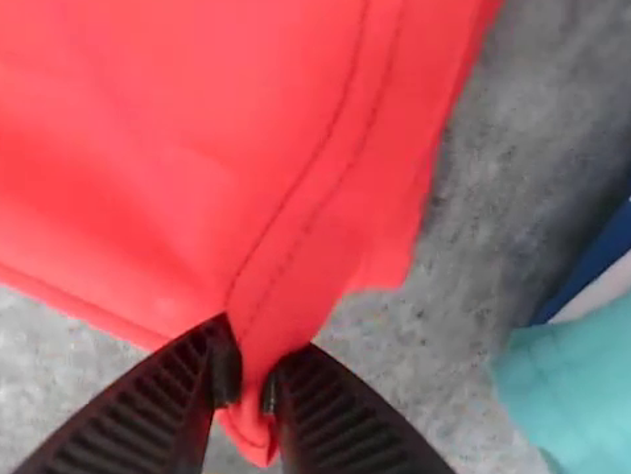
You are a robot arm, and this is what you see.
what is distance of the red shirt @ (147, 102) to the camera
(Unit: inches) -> It's about 6.1 in away.
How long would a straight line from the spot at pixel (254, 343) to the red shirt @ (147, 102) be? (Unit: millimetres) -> Best guess: 72 mm.
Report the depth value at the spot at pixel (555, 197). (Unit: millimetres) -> It's about 178 mm away.
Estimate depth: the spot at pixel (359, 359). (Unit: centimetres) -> I'd say 21.8 cm.
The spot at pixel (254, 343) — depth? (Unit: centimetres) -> Estimated at 12.6 cm.
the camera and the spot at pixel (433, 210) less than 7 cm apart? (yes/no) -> no
